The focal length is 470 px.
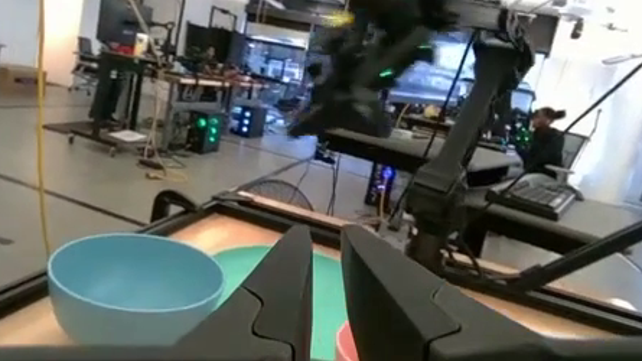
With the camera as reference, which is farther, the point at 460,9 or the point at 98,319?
the point at 460,9

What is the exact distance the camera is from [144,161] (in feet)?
11.837

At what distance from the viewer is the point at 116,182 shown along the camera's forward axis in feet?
9.941

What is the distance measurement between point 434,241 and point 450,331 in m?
0.711

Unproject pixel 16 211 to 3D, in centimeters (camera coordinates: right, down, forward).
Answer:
(-158.8, 16.4, 229.9)

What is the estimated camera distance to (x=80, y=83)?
14.763 ft

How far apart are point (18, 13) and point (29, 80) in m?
0.603

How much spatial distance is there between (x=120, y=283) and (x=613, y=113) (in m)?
5.182

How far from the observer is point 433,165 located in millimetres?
741

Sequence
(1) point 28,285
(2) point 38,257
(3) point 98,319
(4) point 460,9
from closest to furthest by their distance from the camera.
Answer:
(3) point 98,319 < (1) point 28,285 < (4) point 460,9 < (2) point 38,257

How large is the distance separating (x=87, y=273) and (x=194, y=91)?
13.453 feet

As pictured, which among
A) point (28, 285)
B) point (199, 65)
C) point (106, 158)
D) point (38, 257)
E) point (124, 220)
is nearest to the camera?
point (28, 285)

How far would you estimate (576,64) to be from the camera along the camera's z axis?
4.595 meters

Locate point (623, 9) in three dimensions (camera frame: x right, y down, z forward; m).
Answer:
(2.766, -1.576, 4.444)

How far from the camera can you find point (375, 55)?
1.755 ft

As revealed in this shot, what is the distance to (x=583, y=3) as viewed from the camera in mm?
4516

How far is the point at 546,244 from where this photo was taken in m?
0.988

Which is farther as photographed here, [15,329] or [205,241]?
[205,241]

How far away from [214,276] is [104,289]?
0.351 feet

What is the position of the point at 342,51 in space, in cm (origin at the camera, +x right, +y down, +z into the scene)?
(2.3, -14.5, 52.1)

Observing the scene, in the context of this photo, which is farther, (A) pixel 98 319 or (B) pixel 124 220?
(B) pixel 124 220

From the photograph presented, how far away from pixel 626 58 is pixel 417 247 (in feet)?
15.567

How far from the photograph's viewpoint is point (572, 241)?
0.968m
